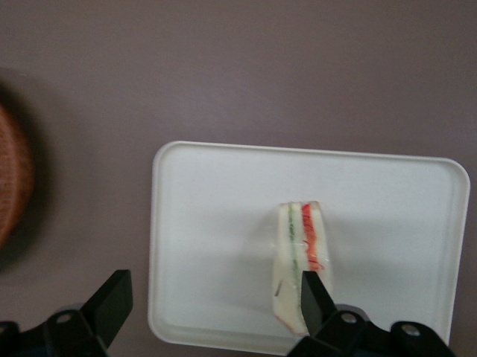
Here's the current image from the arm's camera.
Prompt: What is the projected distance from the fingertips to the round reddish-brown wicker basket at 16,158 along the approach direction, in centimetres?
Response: 17.8 centimetres

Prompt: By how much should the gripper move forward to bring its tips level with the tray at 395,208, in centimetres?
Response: 18.7 centimetres

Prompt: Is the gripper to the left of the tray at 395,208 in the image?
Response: yes

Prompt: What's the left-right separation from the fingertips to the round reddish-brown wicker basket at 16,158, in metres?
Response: 0.244 metres left

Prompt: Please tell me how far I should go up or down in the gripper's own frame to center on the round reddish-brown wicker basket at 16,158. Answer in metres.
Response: 0.052 metres up

